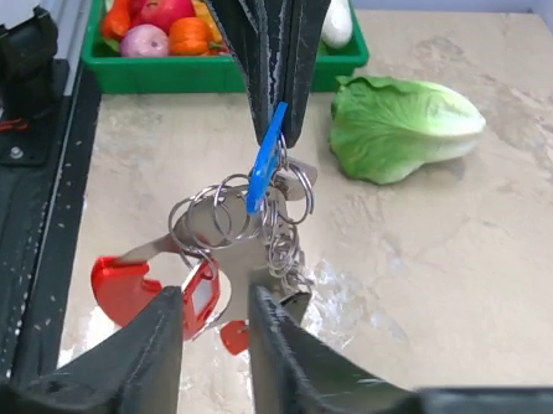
The green lettuce leaf @ column 396, row 125 length? Answer in a sentence. -> My estimate is 17 centimeters.
would the green lettuce leaf @ column 396, row 125 be more than 16 centimeters across
(yes/no) -> no
Is the thin blue tag @ column 265, row 162 nearer to the camera than the green lettuce leaf @ column 396, row 125, or the other way round? Answer in a sentence. -> The thin blue tag is the nearer one.
In the actual world, the green lettuce leaf @ column 396, row 125 is how far from the thin blue tag @ column 265, row 162? Answer in a sentence. -> That's roughly 45 centimeters.
